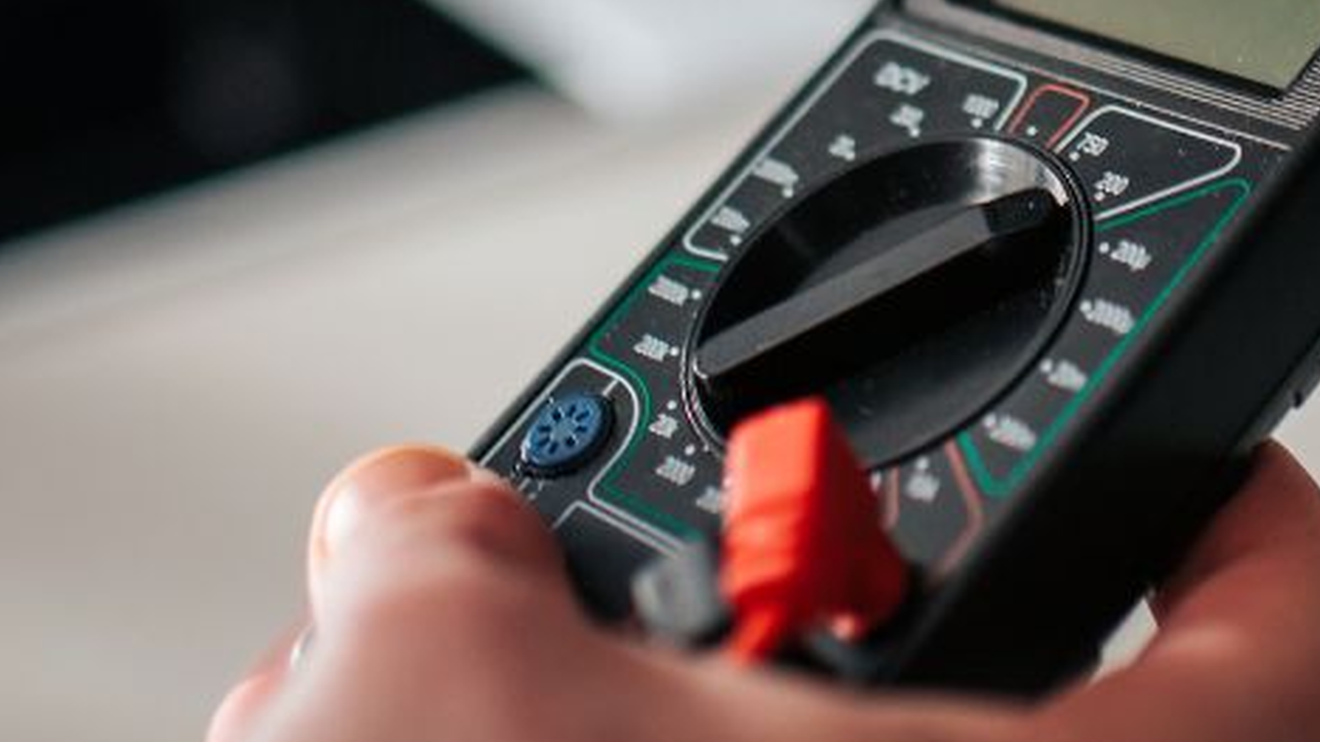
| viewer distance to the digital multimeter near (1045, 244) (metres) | 0.414 |
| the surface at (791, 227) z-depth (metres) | 0.429 |
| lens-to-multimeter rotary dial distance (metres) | 0.414 |
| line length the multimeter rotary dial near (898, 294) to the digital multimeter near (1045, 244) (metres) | 0.016 |
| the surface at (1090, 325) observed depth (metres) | 0.402 |
